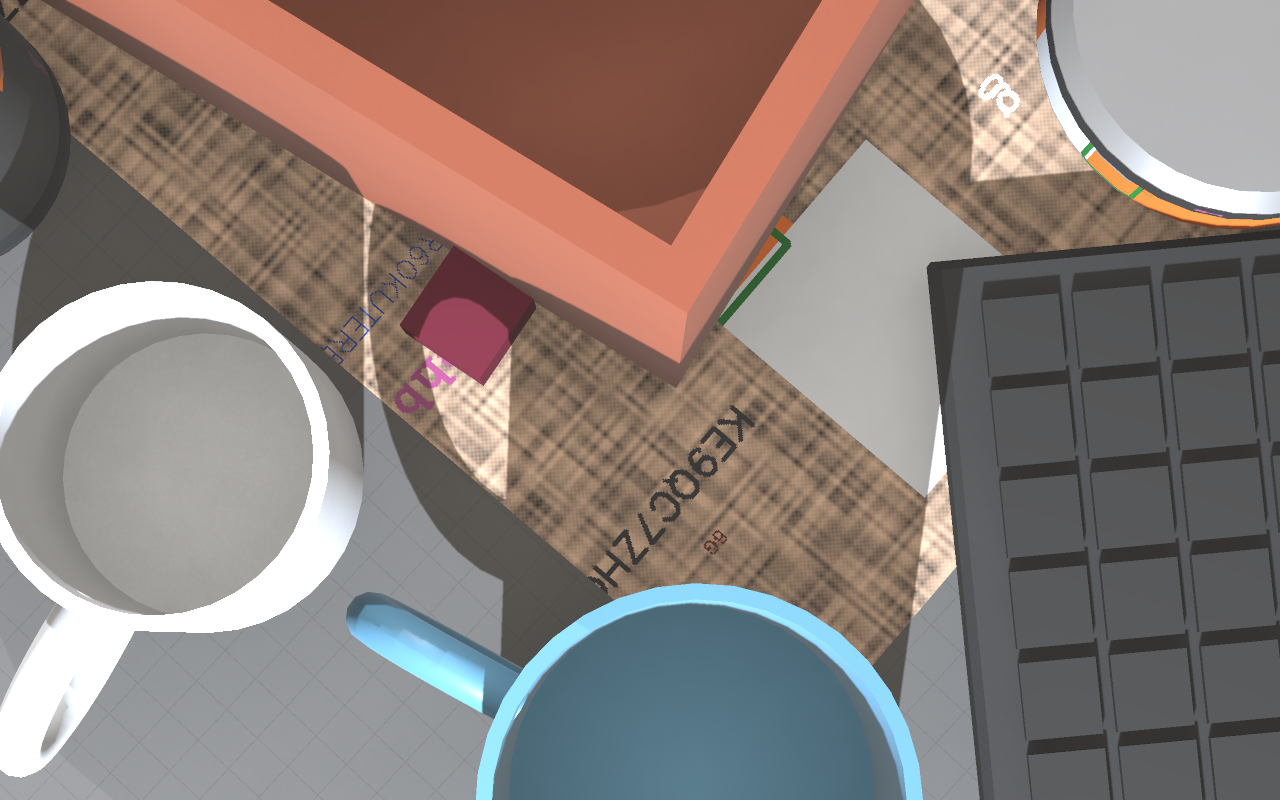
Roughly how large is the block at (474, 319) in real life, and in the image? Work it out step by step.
Real span: about 2.1 cm
Endpoints: (426, 286), (511, 344)
Span in pixels = sqrt((511 - 426)^2 + (344 - 286)^2) = 103 px
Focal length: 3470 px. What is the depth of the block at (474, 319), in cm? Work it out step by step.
Depth = focal length * real span / span in pixels = 3470 * 2.1 / 103 = 70.7 cm
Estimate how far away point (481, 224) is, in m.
0.64
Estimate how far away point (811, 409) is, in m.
0.74
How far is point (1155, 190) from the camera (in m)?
0.72
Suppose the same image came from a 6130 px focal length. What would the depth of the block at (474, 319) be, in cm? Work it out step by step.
Depth = focal length * real span / span in pixels = 6130 * 2.1 / 103 = 125.0 cm
